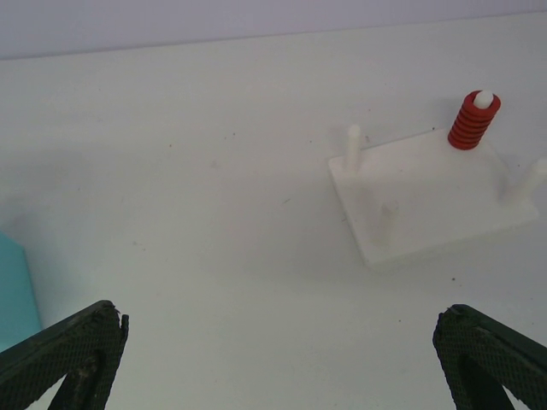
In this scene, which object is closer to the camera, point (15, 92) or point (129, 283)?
point (129, 283)

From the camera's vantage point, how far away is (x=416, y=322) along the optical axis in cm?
28.0

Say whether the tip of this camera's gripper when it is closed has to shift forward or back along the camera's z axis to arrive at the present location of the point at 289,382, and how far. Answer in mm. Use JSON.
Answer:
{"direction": "forward", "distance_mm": 175}

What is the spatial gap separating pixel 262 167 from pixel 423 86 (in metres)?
0.228

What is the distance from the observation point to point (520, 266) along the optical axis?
29.1 centimetres

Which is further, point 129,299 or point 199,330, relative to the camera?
point 129,299

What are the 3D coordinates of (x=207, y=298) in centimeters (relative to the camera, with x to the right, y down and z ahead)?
(-6.4, 8.7, 31.5)

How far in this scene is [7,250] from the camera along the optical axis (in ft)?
1.096

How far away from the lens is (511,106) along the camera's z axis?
0.381 m

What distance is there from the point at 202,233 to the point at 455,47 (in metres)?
0.409

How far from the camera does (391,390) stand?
0.847 feet

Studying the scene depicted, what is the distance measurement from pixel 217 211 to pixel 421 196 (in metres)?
0.209

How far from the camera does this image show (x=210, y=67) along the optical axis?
1.615ft

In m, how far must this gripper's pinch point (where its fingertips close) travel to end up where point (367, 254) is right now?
0.222

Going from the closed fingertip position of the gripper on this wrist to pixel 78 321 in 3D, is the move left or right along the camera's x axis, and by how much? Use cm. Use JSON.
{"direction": "left", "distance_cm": 4.6}

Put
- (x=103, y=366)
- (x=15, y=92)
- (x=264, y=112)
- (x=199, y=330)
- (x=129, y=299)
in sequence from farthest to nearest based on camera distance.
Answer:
(x=15, y=92) → (x=264, y=112) → (x=129, y=299) → (x=199, y=330) → (x=103, y=366)

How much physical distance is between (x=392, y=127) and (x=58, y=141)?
440mm

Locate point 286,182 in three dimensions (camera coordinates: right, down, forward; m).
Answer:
(0.013, -0.026, 0.370)

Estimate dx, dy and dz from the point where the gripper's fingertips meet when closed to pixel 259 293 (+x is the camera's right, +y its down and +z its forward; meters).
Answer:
(-0.015, 0.048, 0.215)

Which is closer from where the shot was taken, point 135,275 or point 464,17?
point 135,275

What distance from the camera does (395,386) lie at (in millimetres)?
259

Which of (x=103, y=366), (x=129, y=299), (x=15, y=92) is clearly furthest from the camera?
(x=15, y=92)

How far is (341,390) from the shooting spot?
0.263 m

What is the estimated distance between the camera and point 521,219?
30.2 cm

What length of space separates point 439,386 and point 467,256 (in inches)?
4.45

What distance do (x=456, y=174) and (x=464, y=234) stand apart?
6.5 centimetres

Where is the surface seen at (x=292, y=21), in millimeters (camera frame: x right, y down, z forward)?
(25, -257, 462)
